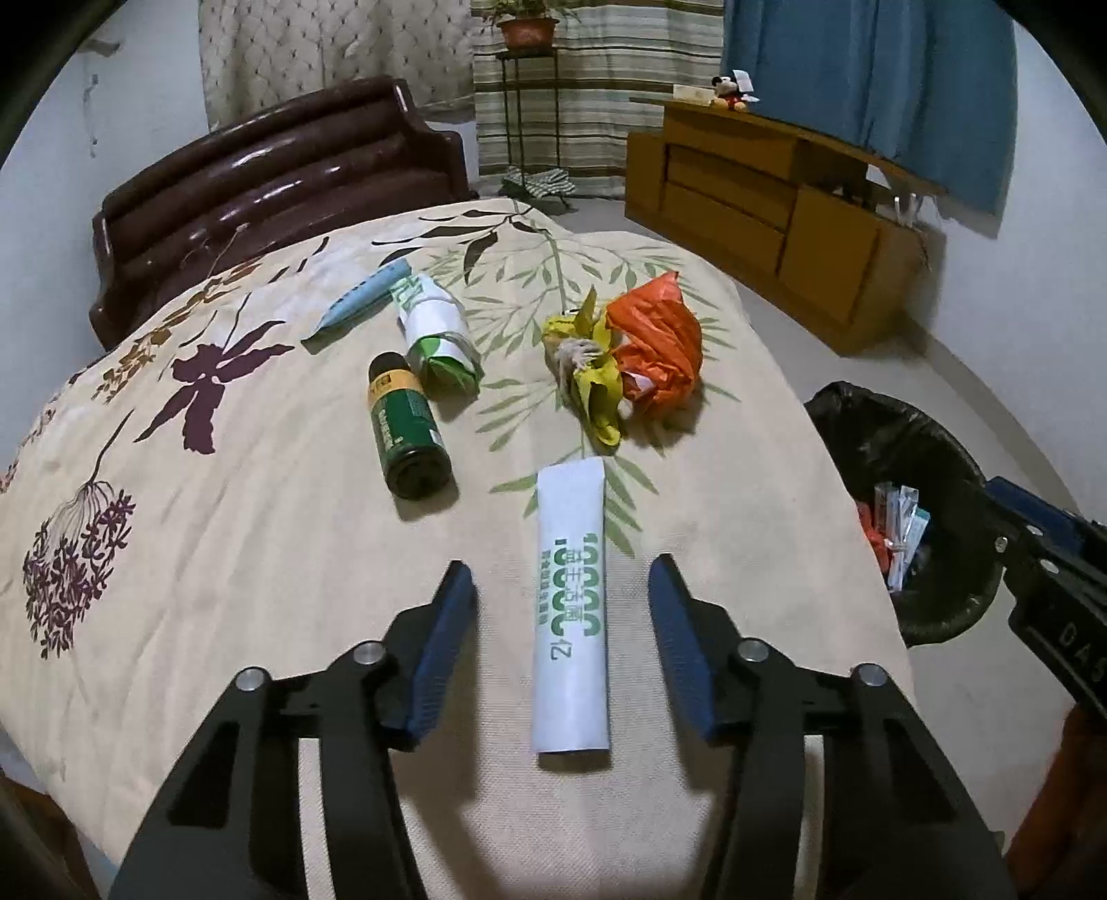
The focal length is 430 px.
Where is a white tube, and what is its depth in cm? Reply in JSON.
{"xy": [571, 617], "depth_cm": 10.5}
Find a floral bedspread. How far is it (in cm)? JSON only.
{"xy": [201, 517], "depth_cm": 13.6}
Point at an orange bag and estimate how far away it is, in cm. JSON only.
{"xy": [663, 348], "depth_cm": 14.7}
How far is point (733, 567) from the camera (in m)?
0.123
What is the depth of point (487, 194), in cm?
214.7
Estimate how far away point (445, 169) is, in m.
1.628
